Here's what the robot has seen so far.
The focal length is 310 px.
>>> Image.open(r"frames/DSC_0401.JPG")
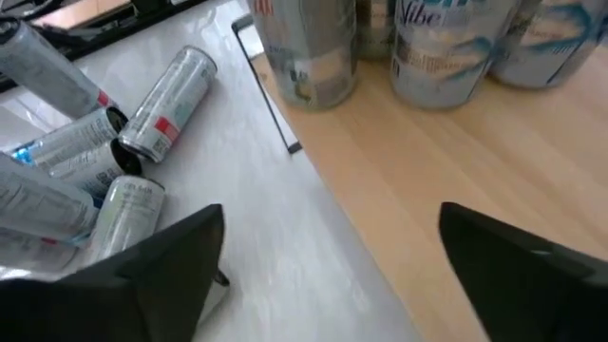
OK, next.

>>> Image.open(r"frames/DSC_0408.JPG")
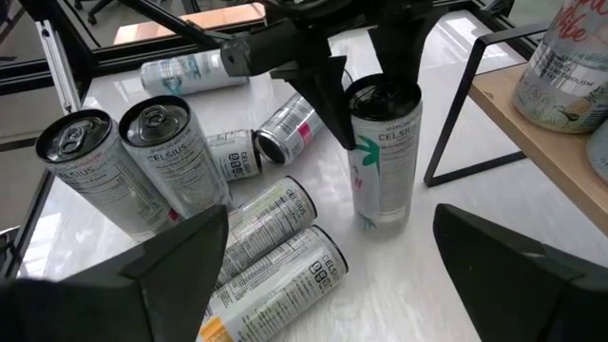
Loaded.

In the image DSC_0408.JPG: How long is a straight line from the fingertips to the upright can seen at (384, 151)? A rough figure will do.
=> 13 cm
